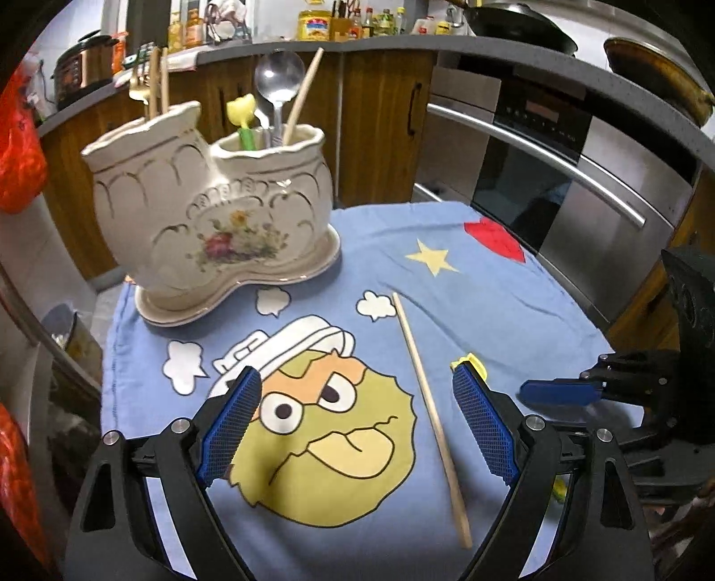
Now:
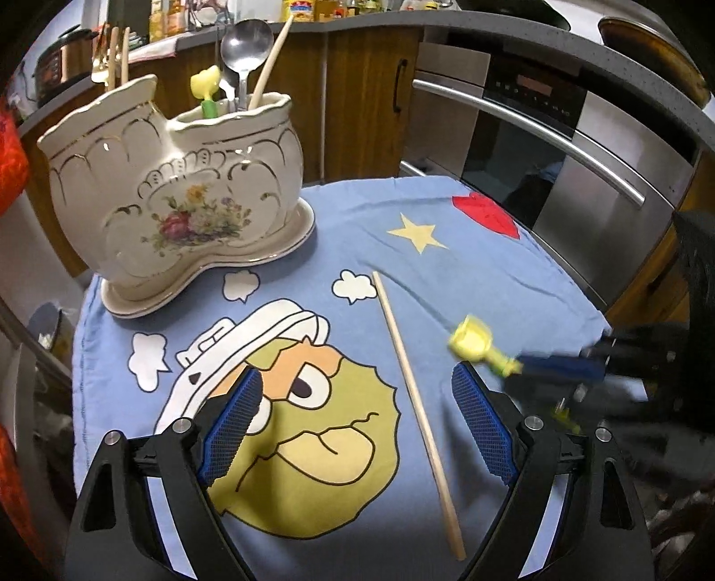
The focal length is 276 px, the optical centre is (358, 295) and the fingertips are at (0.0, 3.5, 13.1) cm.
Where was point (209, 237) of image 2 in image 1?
[247, 257]
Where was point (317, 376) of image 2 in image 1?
[344, 384]
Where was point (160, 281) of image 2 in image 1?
[198, 294]
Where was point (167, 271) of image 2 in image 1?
[205, 285]
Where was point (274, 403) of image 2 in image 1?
[305, 407]
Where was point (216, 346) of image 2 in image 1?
[251, 355]
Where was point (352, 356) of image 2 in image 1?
[375, 367]
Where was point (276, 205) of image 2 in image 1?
[310, 231]
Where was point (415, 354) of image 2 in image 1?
[430, 366]
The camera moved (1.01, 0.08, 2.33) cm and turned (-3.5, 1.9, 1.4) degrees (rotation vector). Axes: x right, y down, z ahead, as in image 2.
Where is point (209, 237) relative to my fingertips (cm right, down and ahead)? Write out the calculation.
Same point in image 1: (247, 257)
Lens distortion: too large to triangulate
Depth ≈ 15.6 cm
Right of the camera ≈ -9.5 cm
Down from the camera ≈ -3.7 cm
Offset = (right, down, depth) − fingertips = (-9.5, -3.7, 15.6) − (0.0, 3.5, 13.1) = (-9.5, -7.2, 2.5) cm
Would the fingertips close on that exact spot? no
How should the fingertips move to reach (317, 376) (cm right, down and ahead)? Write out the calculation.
Same point in image 1: (344, 384)
Lens distortion: too large to triangulate
Depth ≈ 15.1 cm
Right of the camera ≈ -2.3 cm
Down from the camera ≈ 4.6 cm
Offset = (right, down, depth) − fingertips = (-2.3, 4.6, 15.1) − (0.0, 3.5, 13.1) = (-2.3, 1.1, 2.0) cm
Would the fingertips close on that exact spot? no
